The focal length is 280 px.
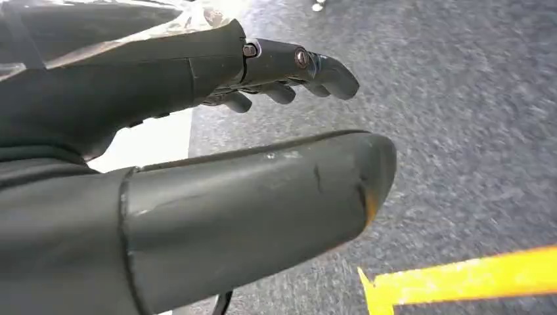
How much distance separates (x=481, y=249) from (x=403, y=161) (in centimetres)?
23.0

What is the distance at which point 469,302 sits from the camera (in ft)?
1.576

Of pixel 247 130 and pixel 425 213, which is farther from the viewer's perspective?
pixel 247 130

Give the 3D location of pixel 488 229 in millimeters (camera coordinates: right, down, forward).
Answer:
(361, 124, 490)

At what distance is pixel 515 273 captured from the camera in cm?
44.7

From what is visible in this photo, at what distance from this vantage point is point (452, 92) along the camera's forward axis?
599 millimetres

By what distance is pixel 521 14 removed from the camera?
0.536 metres

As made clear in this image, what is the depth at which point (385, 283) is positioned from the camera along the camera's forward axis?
596mm

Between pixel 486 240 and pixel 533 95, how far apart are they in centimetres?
26.9

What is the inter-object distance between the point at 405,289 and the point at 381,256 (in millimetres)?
81

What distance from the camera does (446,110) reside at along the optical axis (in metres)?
0.600

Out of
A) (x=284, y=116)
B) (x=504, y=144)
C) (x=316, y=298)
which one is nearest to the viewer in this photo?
(x=504, y=144)

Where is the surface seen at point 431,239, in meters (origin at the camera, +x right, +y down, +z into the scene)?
(0.293, 0.161, 0.555)

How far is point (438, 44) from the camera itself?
65.2cm

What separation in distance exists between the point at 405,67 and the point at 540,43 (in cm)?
25.8

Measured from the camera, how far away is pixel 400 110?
0.686 m

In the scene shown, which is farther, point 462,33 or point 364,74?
point 364,74

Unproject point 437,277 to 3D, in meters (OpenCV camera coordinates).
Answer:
(0.292, 0.225, 0.527)

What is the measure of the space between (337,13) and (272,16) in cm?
46.7

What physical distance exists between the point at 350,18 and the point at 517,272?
813mm

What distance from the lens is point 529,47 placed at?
512 mm

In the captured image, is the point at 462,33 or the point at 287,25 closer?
the point at 462,33

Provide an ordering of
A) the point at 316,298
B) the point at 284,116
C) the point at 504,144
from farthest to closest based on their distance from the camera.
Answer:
the point at 284,116
the point at 316,298
the point at 504,144
